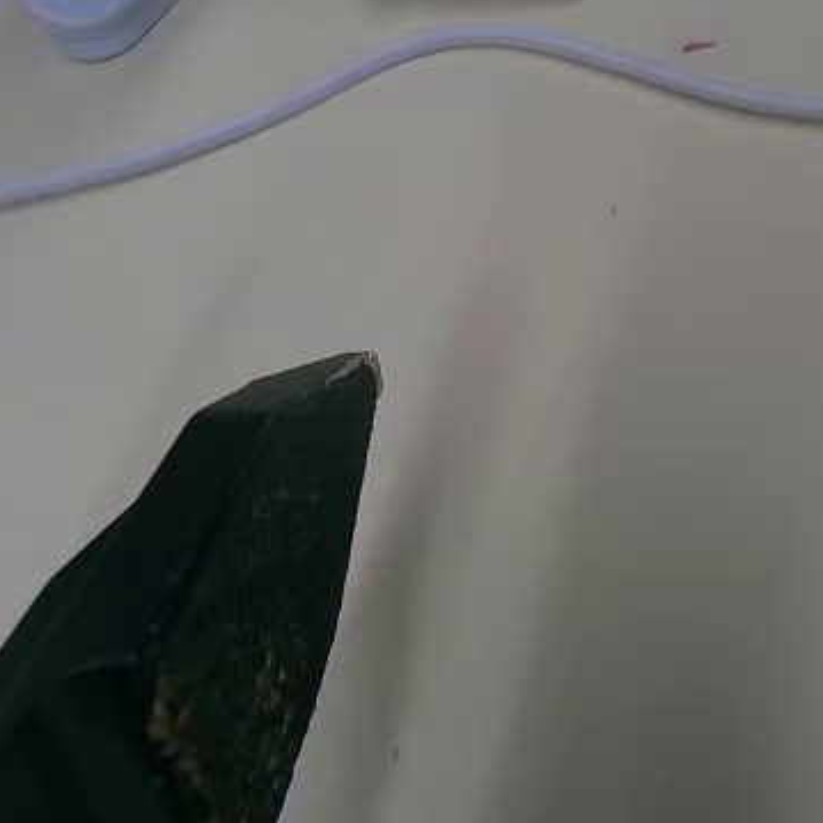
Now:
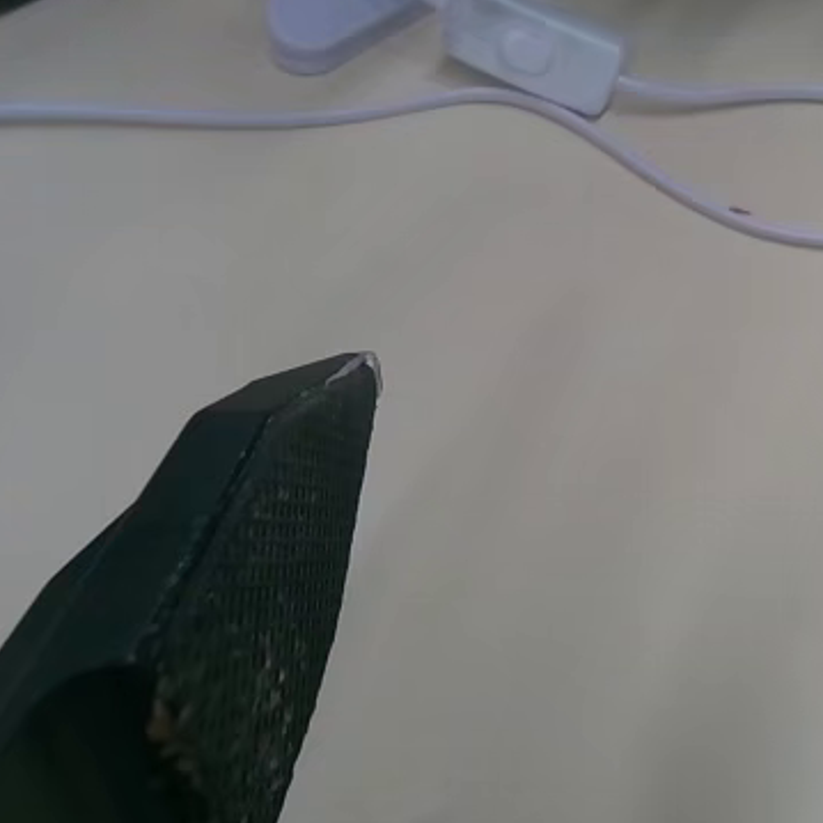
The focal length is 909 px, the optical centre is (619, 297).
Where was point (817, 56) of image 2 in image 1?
out of view
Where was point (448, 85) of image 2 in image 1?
[283, 10]
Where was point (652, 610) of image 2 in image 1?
[729, 623]
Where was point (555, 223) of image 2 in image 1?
[461, 136]
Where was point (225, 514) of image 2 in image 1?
on the gripper
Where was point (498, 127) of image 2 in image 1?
[358, 39]
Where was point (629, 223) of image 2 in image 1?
[555, 104]
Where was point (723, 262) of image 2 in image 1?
[691, 114]
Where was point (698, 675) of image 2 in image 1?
[819, 699]
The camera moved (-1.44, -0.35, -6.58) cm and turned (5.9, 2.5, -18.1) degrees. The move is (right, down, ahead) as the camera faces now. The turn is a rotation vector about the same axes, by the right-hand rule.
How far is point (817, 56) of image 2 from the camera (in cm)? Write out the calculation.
Match in image 1: out of view, so can't triangulate
Estimated depth ~ 31.4 cm
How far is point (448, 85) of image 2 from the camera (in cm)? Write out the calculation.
Match in image 1: (283, 10)
Lens distortion: small
With the camera's turn undone = (283, 10) rotated by (-5.9, -2.5, 18.1) degrees = (340, 12)
Shift in x = 340 - 448 = -108 px
Pixels from centre = 340 - 619 = -279 px
Depth = (focal length * move right - pixels from centre * move ahead) / shift = (909 * (-1.44) - (-279) * (-6.58)) / (-108) = (-1308.96 - 1835.82) / (-108) = -3144.78 / (-108) = 29.1 cm
